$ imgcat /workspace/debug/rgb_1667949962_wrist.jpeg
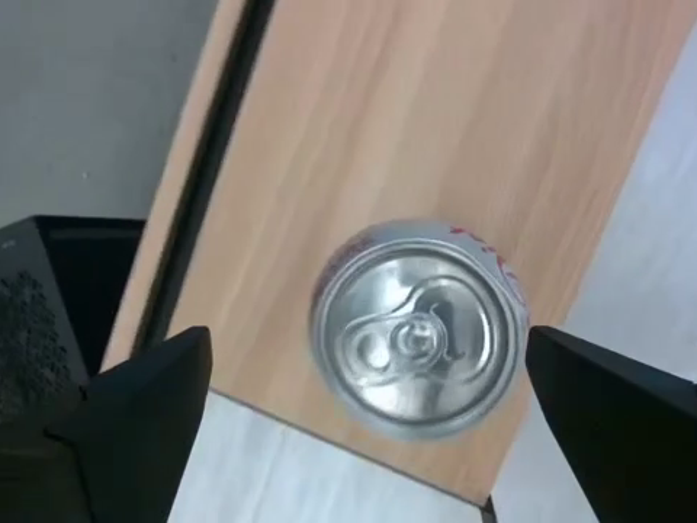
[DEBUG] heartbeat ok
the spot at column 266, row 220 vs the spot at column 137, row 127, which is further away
The spot at column 137, row 127
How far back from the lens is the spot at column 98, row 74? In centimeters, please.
123.0 centimetres
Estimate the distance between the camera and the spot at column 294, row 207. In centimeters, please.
25.7 centimetres
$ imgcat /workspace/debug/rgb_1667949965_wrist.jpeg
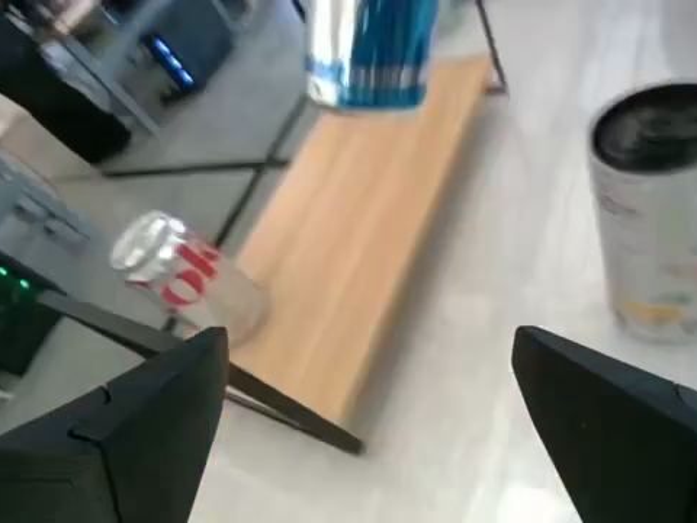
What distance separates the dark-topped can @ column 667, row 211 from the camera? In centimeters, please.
21.5 centimetres
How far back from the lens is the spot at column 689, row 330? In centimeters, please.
30.6 centimetres
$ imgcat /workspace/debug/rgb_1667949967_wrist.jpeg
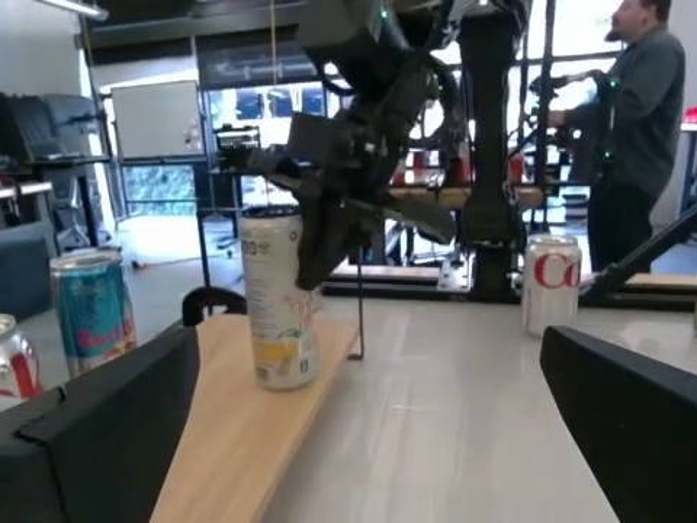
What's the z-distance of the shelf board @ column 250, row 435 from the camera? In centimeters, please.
35.9 centimetres
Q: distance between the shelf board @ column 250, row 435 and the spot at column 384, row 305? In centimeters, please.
41.0 centimetres
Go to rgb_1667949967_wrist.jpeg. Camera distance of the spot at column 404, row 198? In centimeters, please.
37.3 centimetres
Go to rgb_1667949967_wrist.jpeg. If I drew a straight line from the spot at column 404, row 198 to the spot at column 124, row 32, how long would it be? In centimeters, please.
477.5 centimetres
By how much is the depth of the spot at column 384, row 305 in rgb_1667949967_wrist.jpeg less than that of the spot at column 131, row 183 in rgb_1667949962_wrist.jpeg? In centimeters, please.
46.8 centimetres
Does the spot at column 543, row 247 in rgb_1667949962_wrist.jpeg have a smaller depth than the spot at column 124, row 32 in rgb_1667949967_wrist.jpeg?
Yes
